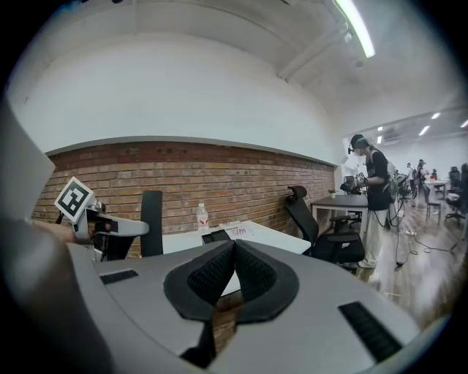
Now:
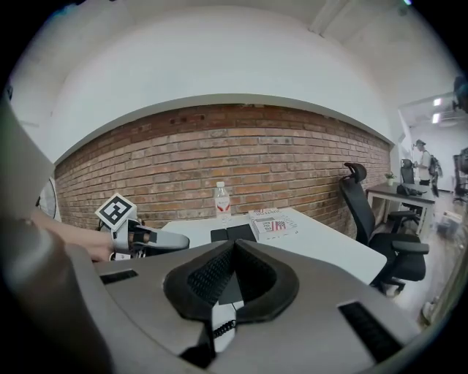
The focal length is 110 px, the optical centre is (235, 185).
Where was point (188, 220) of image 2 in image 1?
[170, 234]
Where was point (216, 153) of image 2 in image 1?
[194, 180]
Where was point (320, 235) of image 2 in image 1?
[268, 235]
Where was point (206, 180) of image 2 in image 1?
[186, 201]
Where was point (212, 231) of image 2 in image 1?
[203, 236]
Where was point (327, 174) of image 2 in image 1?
[276, 194]
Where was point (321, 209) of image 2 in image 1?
[272, 220]
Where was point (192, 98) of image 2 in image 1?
[180, 137]
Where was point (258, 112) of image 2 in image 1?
[226, 151]
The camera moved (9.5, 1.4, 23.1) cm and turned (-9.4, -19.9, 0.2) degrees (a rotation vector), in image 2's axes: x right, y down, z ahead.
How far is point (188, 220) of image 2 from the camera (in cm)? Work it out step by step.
Same point in image 1: (170, 234)
Lens distortion: too large to triangulate
Estimated depth ≈ 65.3 cm
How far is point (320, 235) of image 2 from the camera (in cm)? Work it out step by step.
Same point in image 1: (268, 235)
Lens distortion: too large to triangulate
Estimated depth ≈ 35.0 cm
